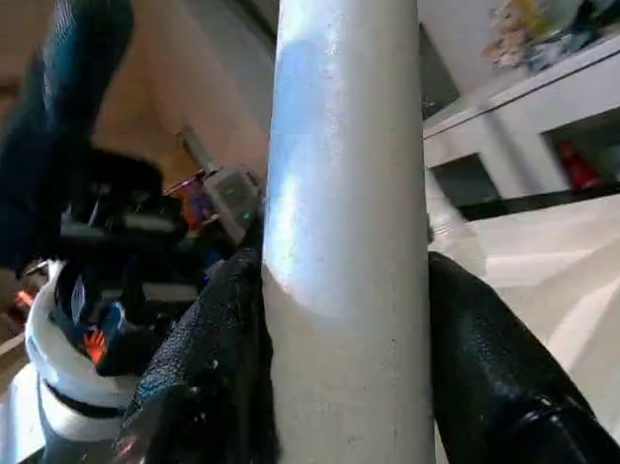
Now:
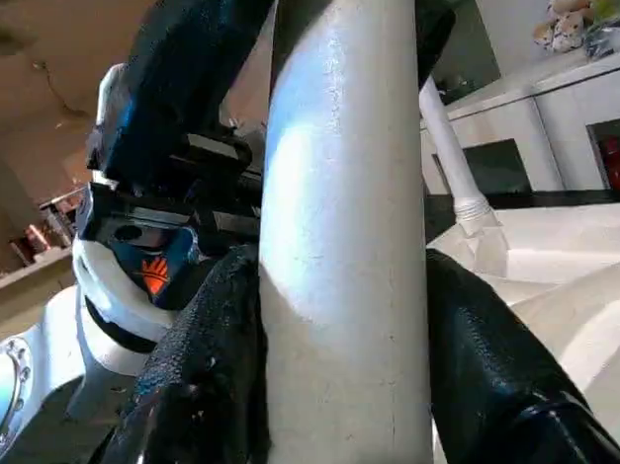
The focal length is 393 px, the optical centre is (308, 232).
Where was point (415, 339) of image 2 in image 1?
moved
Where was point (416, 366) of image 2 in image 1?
moved
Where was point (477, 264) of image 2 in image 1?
hidden
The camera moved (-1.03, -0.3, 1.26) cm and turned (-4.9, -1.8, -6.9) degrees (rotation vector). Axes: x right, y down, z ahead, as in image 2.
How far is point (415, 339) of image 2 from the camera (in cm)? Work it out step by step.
In image 1: it moved, so can't triangulate
Estimated depth ~ 8.2 cm
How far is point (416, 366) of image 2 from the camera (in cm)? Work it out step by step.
In image 1: it moved, so can't triangulate
Estimated depth ~ 8.1 cm
